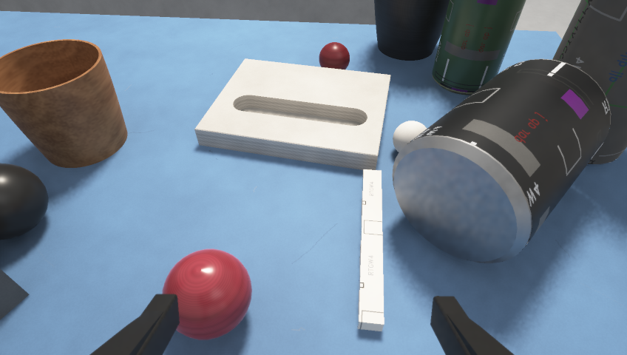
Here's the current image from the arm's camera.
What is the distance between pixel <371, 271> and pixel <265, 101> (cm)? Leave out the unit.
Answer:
16.4
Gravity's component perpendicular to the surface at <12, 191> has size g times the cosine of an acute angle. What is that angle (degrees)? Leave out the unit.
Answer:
52
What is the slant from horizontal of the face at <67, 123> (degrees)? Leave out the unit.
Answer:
85
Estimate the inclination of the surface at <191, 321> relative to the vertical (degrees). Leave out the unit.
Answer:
27
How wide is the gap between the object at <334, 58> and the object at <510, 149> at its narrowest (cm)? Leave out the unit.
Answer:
12.2
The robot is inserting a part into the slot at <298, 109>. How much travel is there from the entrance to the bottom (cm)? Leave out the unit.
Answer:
1.2
